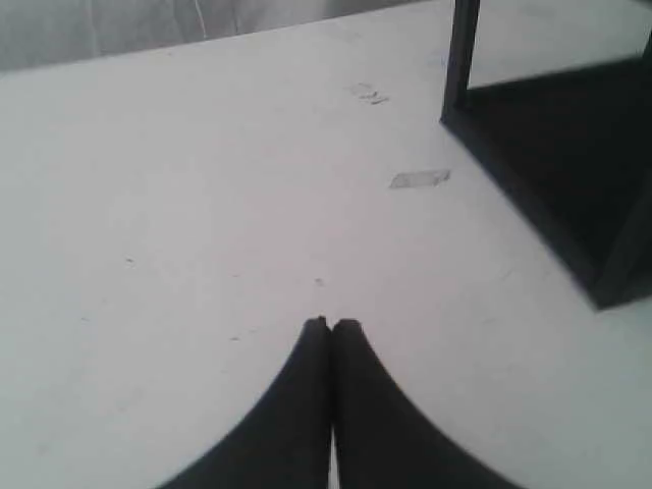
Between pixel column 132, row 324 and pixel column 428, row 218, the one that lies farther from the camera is pixel column 428, row 218.
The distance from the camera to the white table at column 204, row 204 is 387 mm.
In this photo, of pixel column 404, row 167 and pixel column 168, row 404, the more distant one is pixel column 404, row 167.
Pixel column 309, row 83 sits 561 mm from the camera.
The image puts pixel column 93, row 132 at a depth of 490 mm.
